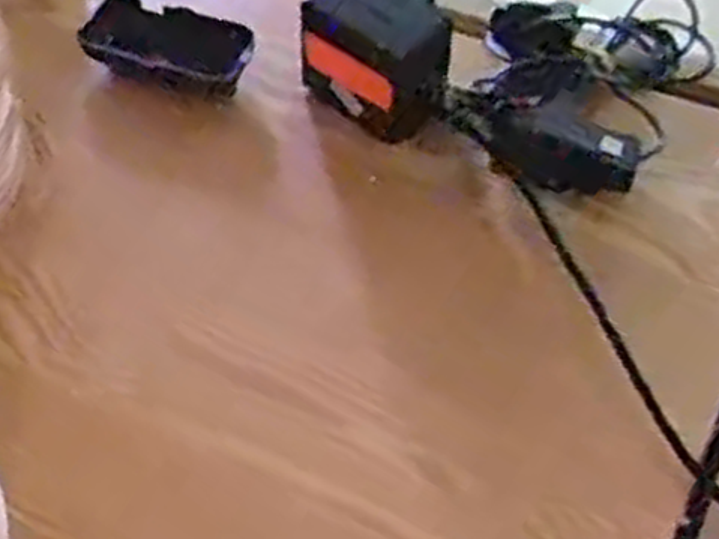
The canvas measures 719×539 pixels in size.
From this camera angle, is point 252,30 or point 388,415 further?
point 252,30

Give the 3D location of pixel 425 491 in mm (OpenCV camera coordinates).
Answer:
(30, 106, 542)

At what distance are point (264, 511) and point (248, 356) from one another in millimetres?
88

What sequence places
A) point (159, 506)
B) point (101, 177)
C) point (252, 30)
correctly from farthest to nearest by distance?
1. point (252, 30)
2. point (101, 177)
3. point (159, 506)

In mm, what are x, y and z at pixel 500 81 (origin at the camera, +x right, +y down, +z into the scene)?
(78, -107, 655)

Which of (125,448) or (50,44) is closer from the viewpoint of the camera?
(125,448)

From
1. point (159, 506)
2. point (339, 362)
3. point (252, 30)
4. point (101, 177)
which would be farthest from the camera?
point (252, 30)

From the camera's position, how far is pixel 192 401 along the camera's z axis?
55.9 centimetres

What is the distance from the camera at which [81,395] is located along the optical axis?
555 millimetres

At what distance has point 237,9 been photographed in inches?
29.22

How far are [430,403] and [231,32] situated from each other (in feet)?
0.947

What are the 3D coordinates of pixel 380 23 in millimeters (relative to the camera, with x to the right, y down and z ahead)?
(11, -143, 655)

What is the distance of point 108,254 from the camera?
2.050 feet

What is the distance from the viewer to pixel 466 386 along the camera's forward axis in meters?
0.571

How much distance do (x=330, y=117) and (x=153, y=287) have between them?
0.520ft

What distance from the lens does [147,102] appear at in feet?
2.248

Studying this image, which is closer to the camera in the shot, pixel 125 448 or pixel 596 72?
pixel 125 448

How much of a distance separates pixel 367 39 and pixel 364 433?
0.778 ft

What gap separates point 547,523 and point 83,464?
0.223 m

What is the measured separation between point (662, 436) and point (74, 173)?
0.357 metres

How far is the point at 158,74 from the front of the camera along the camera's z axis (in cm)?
69.4

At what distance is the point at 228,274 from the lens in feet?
2.035

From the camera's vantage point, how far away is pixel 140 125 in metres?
0.680
